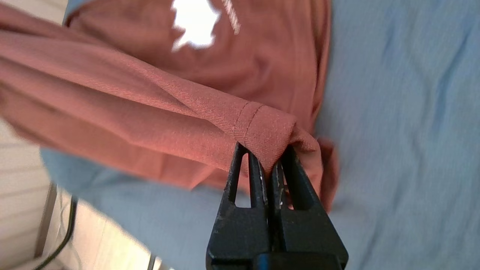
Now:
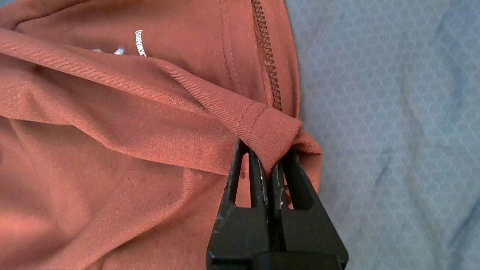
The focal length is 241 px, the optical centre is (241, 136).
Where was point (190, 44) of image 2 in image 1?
out of view
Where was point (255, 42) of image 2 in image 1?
out of view
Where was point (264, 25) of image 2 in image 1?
out of view
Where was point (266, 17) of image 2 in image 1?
out of view
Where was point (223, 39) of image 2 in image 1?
out of view
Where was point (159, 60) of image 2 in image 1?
out of view
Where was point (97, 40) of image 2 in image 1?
out of view
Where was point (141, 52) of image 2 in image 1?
out of view
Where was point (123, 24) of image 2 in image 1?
out of view
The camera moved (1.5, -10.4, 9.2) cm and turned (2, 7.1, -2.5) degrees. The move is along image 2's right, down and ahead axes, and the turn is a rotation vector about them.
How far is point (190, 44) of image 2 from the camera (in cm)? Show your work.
Same point in image 1: out of view, so can't triangulate
Depth by eye ≈ 16.2 cm
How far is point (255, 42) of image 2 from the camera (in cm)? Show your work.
Same point in image 1: out of view, so can't triangulate
Depth by eye ≈ 15.1 cm
